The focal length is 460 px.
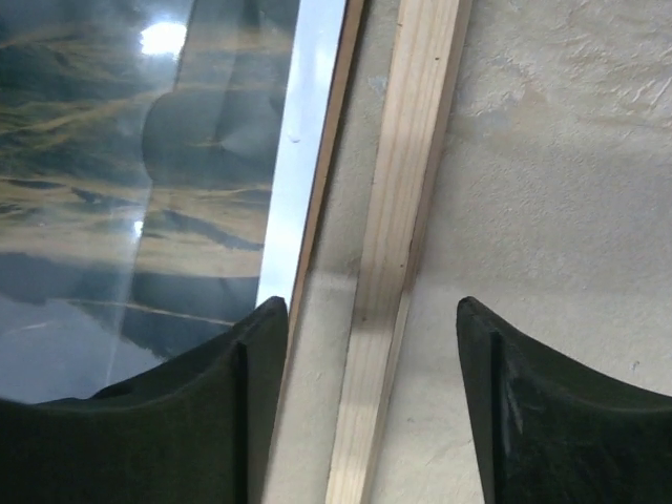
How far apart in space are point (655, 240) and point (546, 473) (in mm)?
118

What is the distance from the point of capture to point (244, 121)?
0.487ft

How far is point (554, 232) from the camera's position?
15.1 centimetres

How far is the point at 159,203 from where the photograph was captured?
0.538 ft

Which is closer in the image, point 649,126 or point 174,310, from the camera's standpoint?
point 649,126

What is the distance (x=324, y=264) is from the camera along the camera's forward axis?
0.550ft

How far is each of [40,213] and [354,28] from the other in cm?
12.8

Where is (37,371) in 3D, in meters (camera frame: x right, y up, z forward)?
(-0.128, -0.051, 0.205)

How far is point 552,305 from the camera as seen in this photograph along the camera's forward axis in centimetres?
16.2

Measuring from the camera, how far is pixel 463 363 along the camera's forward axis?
0.437 feet

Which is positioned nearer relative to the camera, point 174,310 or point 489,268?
point 489,268

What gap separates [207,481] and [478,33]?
132 mm

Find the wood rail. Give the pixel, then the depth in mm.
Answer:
(412,158), 132 mm

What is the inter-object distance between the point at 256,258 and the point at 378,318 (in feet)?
0.16

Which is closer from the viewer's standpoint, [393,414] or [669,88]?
[669,88]

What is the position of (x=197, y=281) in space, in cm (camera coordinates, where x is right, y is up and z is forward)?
(-5.1, -1.1, 17.5)

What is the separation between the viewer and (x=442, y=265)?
0.16m

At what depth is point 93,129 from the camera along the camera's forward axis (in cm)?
15.6
